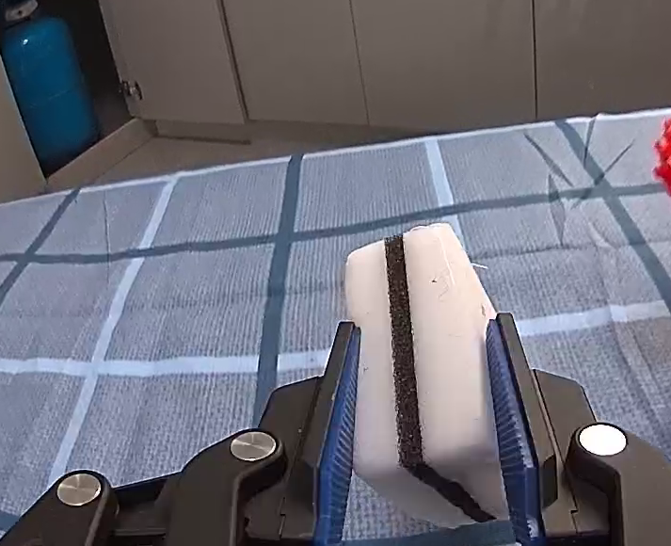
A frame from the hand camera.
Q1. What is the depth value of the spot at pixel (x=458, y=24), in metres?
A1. 1.154 metres.

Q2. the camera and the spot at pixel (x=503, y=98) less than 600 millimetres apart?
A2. No.

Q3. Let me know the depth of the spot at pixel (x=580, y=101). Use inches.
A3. 44.7 inches.

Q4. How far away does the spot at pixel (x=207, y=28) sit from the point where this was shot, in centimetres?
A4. 146.3 centimetres.

